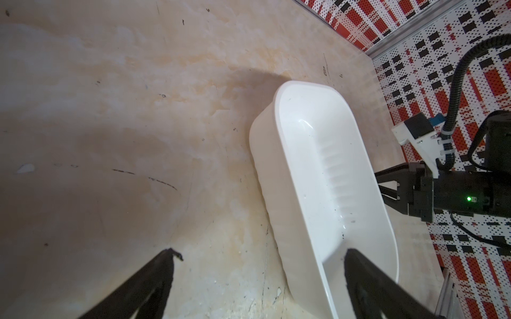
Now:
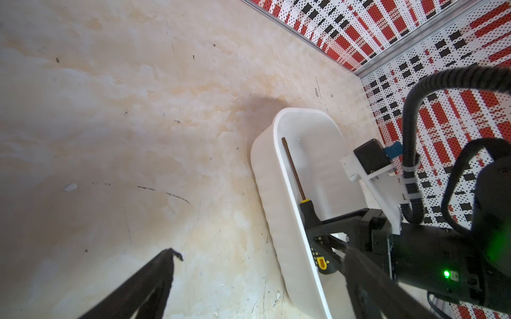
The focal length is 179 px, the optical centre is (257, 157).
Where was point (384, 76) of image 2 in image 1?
[398, 57]
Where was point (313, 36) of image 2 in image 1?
[321, 10]
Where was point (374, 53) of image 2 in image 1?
[388, 29]
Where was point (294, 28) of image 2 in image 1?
out of view
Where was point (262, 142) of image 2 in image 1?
[262, 121]
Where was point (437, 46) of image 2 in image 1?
[461, 20]
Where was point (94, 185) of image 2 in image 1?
[57, 166]
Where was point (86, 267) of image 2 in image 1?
[45, 264]
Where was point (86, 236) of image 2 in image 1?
[46, 228]
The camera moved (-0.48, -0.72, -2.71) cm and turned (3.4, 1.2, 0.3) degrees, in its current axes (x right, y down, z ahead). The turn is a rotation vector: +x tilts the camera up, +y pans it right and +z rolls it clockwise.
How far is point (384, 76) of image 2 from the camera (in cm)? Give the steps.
Match in image 1: (398, 57)
Lens distortion: small, but non-square pixels can throw off triangulation
Depth by eye ≈ 68.7 cm
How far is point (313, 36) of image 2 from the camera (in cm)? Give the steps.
Match in image 1: (321, 10)
Lens distortion: small, but non-square pixels can throw off triangulation
Depth by eye ≈ 52.9 cm
